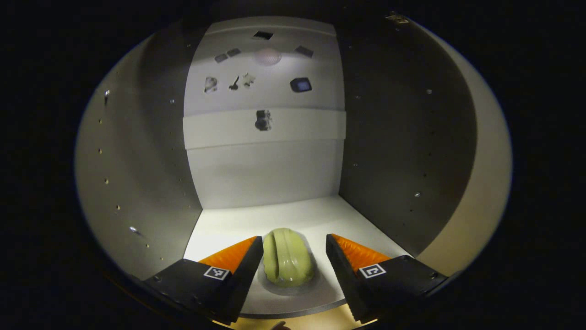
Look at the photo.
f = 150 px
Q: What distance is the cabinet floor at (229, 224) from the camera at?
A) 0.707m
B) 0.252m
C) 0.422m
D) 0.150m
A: B
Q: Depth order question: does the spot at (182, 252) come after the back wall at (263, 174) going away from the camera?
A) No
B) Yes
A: A
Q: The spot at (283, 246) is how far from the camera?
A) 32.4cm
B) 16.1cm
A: B
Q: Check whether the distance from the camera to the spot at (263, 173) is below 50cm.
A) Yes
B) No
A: A
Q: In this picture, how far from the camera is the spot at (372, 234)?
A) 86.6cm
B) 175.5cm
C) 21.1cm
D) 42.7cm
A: C
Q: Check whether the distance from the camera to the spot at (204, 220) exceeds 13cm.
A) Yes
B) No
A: A
